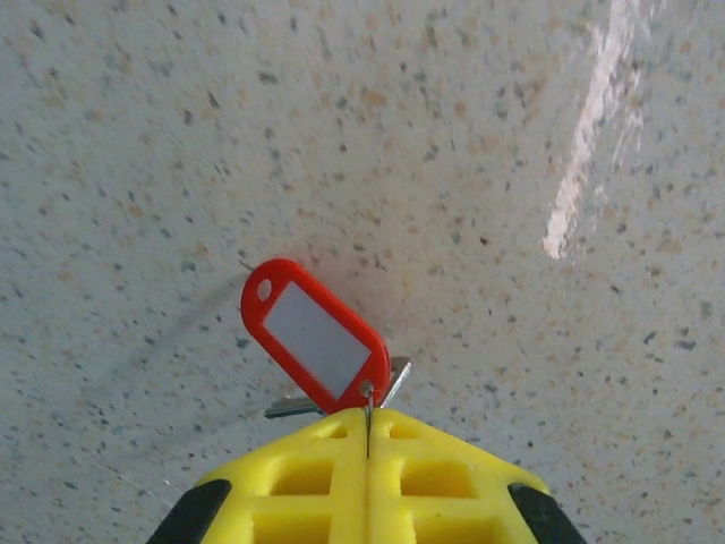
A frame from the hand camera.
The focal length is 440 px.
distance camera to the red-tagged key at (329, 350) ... 11.4 centimeters.
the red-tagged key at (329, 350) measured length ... 4.8 centimeters.
